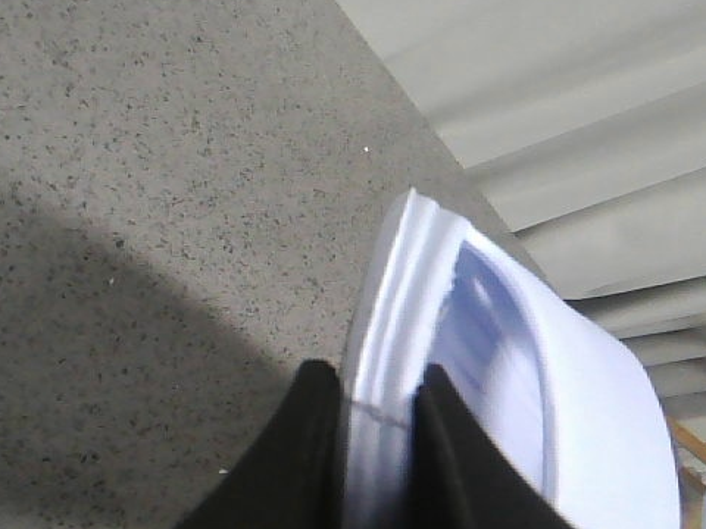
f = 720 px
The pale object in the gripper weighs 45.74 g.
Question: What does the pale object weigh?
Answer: 45.74 g

Question: I'm checking: pixel x=130, y=204 further than 600 millimetres from the camera? Write 1 for yes and 0 for no.
Answer: 0

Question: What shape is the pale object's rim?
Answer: Curved

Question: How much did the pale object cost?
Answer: Can't tell from the photo

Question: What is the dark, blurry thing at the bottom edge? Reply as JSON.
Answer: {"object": "gripper fingers"}

Question: Which is the more distant of pixel x=614, y=155 and the speckled grey tabletop at x=93, y=180? Answer in a sentence.
Answer: When pixel x=614, y=155 and the speckled grey tabletop at x=93, y=180 are compared by camera distance, the farther is pixel x=614, y=155.

